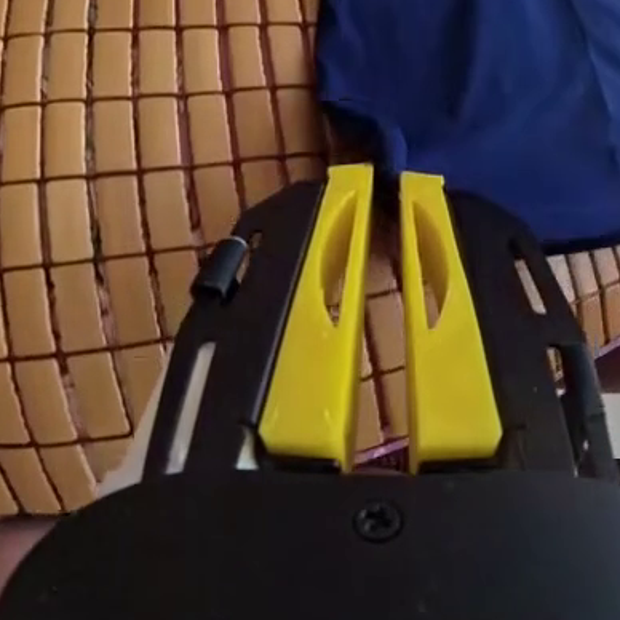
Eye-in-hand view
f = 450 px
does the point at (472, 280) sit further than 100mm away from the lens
no
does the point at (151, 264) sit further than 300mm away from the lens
no
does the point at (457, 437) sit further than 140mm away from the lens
no
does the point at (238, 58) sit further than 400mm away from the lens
no
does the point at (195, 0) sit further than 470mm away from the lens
no
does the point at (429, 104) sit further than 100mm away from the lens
yes
